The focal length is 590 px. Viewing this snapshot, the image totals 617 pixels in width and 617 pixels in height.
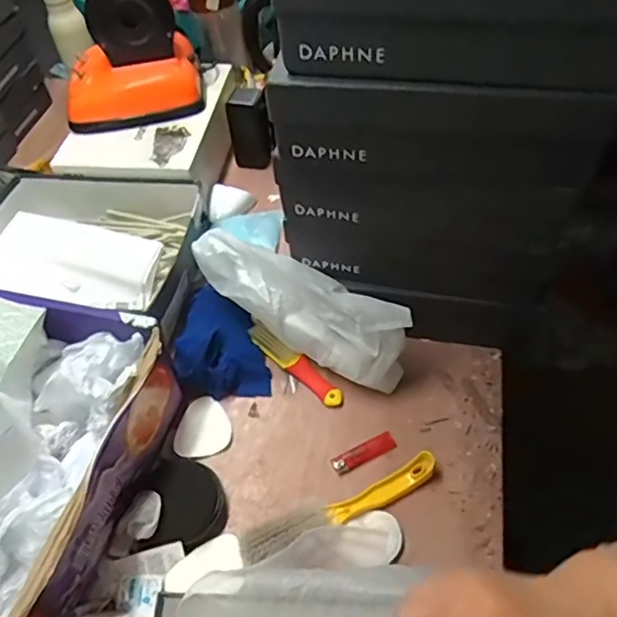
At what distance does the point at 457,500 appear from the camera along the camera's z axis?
2.133 ft

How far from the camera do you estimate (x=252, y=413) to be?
2.419ft

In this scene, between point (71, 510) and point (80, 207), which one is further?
point (80, 207)

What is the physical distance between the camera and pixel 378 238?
66.4 centimetres

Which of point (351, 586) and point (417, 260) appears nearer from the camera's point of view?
point (351, 586)

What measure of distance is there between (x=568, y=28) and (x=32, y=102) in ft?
3.375

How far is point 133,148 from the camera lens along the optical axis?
35.52 inches

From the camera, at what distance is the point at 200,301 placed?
32.04 inches

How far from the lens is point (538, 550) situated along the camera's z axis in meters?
1.325

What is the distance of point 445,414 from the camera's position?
2.332 ft

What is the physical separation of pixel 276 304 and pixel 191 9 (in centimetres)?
61.9

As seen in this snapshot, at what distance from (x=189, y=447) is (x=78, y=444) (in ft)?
0.456

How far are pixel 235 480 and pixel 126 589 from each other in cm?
15.8

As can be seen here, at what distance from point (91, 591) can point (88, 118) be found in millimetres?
679

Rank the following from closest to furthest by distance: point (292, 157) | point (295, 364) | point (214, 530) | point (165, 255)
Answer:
point (292, 157) < point (214, 530) < point (295, 364) < point (165, 255)

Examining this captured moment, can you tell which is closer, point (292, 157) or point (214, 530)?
point (292, 157)

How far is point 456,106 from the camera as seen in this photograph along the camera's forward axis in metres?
0.502

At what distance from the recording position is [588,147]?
507 mm

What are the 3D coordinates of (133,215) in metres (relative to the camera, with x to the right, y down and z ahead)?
(-0.270, -0.143, 0.906)

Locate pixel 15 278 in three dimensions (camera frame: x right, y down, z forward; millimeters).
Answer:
(-428, -44, 858)

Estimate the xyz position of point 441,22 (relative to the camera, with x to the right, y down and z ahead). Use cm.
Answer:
(10.4, -22.4, 45.9)

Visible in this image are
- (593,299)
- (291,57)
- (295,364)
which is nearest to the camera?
(291,57)

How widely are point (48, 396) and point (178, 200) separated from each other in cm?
38.6
